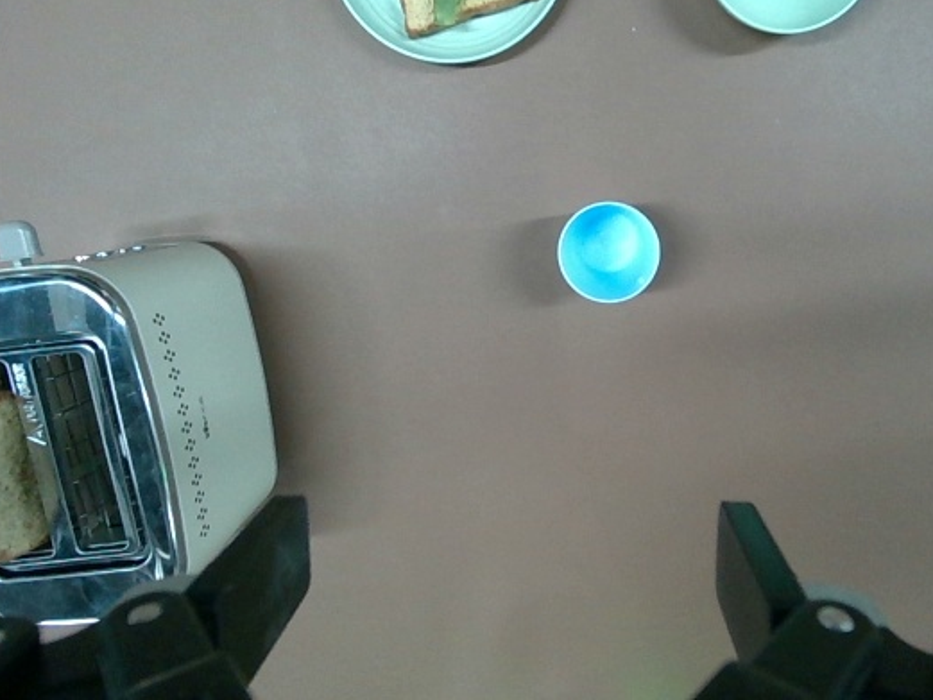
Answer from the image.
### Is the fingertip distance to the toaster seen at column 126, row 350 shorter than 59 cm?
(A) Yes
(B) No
(A) Yes

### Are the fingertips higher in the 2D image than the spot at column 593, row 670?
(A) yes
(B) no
(A) yes

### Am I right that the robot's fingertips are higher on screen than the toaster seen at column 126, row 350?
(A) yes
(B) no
(B) no

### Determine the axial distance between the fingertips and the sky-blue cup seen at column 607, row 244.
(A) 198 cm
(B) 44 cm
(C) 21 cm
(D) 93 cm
(B) 44 cm

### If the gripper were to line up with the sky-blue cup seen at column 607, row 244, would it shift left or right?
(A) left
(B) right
(B) right

